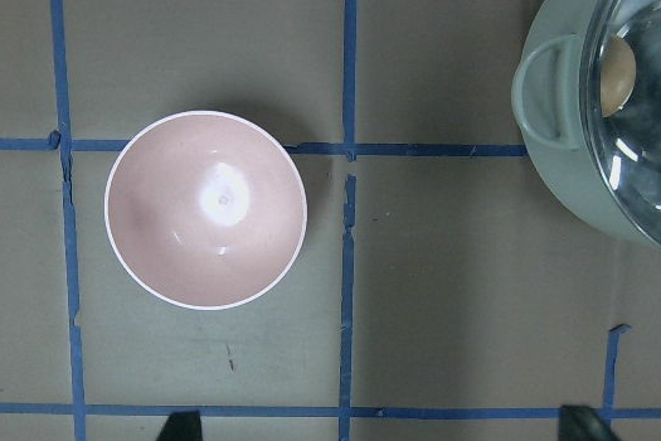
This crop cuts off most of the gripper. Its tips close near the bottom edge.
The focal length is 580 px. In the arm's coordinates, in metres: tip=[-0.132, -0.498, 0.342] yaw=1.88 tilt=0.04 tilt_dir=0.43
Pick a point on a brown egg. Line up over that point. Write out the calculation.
Brown egg: pixel (620, 58)
Where the gripper would land: (343, 222)
Error right in the picture ≈ 0.193 m
Error up in the picture ≈ 0.128 m
Picture right, in the arm's axes = (cos(yaw), sin(yaw)) = (cos(1.88), sin(1.88)) = (-0.304, 0.953)
Picture up, in the arm's axes = (-sin(yaw), cos(yaw)) = (-0.953, -0.304)
Move = error right · picture right + error up · picture up = 0.193 · (-0.304, 0.953) + 0.128 · (-0.953, -0.304) = (-0.181, 0.145) m
Target = tip + move = (-0.132, -0.498) + (-0.181, 0.145) = (-0.313, -0.353) m
Length of the move = √((-0.181)² + 0.145²) = 0.232 m
Lined up to begin with (within 0.02 m)? 0.232 ≥ 0.02, so no
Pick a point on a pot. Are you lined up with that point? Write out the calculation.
Pot: pixel (631, 27)
Where the gripper would land: (343, 222)
Error right in the picture ≈ 0.218 m
Error up in the picture ≈ 0.156 m
Picture right, in the arm's axes = (cos(yaw), sin(yaw)) = (cos(1.88), sin(1.88)) = (-0.304, 0.953)
Picture up, in the arm's axes = (-sin(yaw), cos(yaw)) = (-0.953, -0.304)
Move = error right · picture right + error up · picture up = 0.218 · (-0.304, 0.953) + 0.156 · (-0.953, -0.304) = (-0.215, 0.160) m
Target = tip + move = (-0.132, -0.498) + (-0.215, 0.160) = (-0.347, -0.338) m
Length of the move = √((-0.215)² + 0.160²) = 0.268 m
Lined up (within 0.02 m)? 0.268 ≥ 0.02, so no
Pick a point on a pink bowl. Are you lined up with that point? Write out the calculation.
Pink bowl: pixel (205, 209)
Where the gripper would land: (343, 222)
Error right in the picture ≈ -0.117 m
Error up in the picture ≈ 0.013 m
Picture right, in the arm's axes = (cos(yaw), sin(yaw)) = (cos(1.88), sin(1.88)) = (-0.304, 0.953)
Picture up, in the arm's axes = (-sin(yaw), cos(yaw)) = (-0.953, -0.304)
Move = error right · picture right + error up · picture up = -0.117 · (-0.304, 0.953) + 0.013 · (-0.953, -0.304) = (0.023, -0.115) m
Target = tip + move = (-0.132, -0.498) + (0.023, -0.115) = (-0.109, -0.613) m
Length of the move = √(0.023² + (-0.115)²) = 0.117 m
Lined up (within 0.02 m)? 0.117 ≥ 0.02, so no
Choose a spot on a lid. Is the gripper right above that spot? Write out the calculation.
Lid: pixel (656, 96)
Where the gripper would land: (343, 222)
Error right in the picture ≈ 0.243 m
Error up in the picture ≈ 0.104 m
Picture right, in the arm's axes = (cos(yaw), sin(yaw)) = (cos(1.88), sin(1.88)) = (-0.304, 0.953)
Picture up, in the arm's axes = (-sin(yaw), cos(yaw)) = (-0.953, -0.304)
Move = error right · picture right + error up · picture up = 0.243 · (-0.304, 0.953) + 0.104 · (-0.953, -0.304) = (-0.173, 0.200) m
Target = tip + move = (-0.132, -0.498) + (-0.173, 0.200) = (-0.305, -0.298) m
Length of the move = √((-0.173)² + 0.200²) = 0.264 m
Lined up (within 0.02 m)? 0.264 ≥ 0.02, so no
